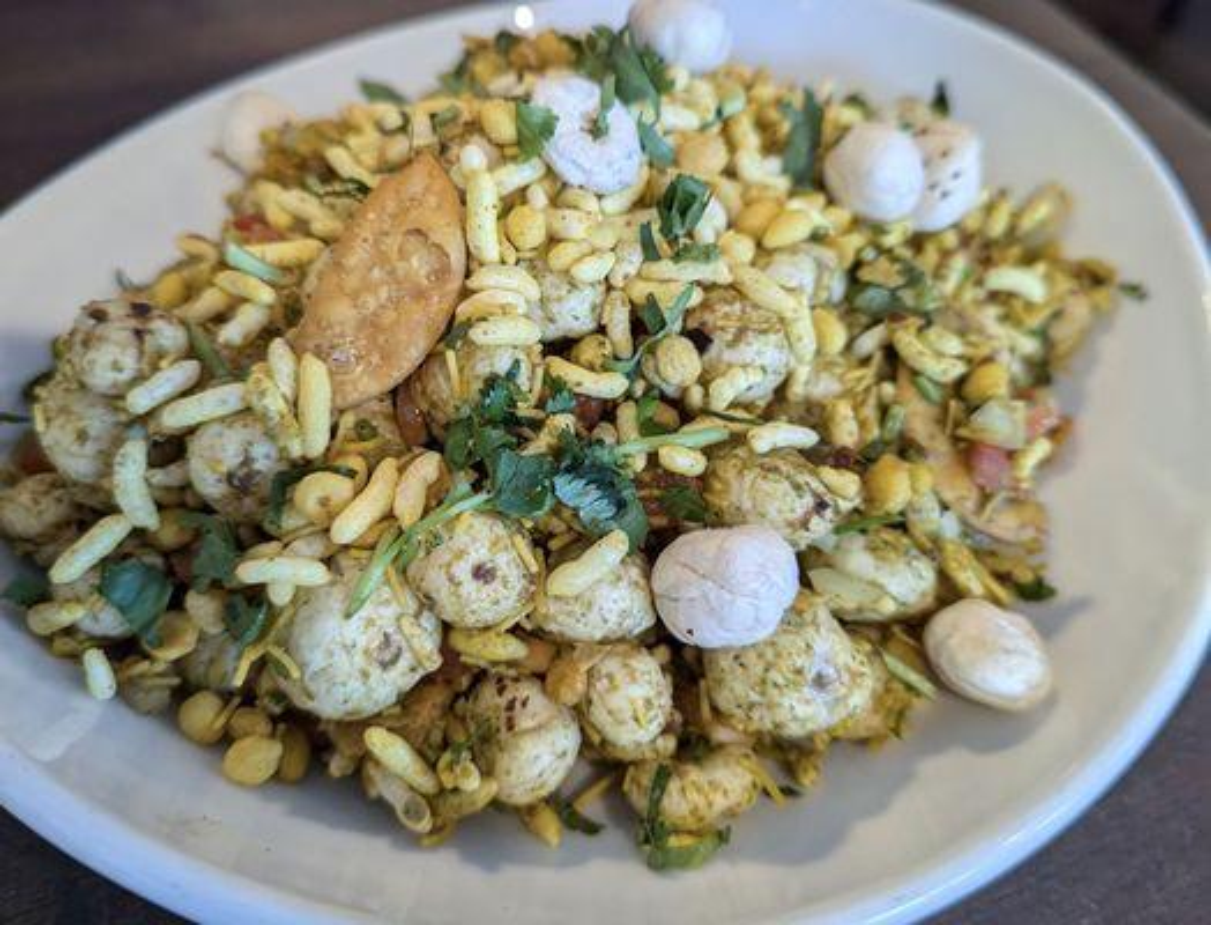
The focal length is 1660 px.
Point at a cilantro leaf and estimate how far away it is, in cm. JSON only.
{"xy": [599, 489], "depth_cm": 22.5}
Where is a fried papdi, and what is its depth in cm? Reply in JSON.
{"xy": [387, 283], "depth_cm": 23.7}
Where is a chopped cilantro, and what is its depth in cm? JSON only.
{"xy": [803, 139], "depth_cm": 27.6}
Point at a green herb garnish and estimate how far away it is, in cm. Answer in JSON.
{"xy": [410, 544], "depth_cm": 22.0}
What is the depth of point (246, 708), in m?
0.24
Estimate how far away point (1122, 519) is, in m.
0.27
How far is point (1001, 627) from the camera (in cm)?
24.3
